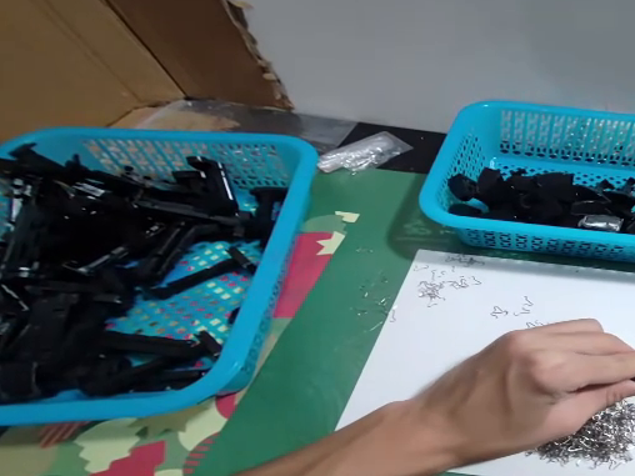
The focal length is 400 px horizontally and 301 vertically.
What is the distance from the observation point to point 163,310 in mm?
367

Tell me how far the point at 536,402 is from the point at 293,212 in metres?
0.232

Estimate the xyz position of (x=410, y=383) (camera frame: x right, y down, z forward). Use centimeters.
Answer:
(4.9, 12.3, 25.3)

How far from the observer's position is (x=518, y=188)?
28.7cm

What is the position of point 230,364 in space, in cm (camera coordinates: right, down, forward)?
(-4.3, 8.7, 24.2)

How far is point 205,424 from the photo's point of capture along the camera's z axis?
284 mm

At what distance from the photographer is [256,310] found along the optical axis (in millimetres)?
264

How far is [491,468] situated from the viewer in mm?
195

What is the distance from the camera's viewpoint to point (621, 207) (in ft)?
0.930

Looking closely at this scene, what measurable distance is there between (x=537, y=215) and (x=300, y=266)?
19.4 centimetres

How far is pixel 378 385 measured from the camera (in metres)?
0.261

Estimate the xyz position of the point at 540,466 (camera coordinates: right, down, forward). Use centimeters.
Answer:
(11.1, 17.4, 18.3)

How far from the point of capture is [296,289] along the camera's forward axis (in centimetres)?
34.7

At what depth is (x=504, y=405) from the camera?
161mm
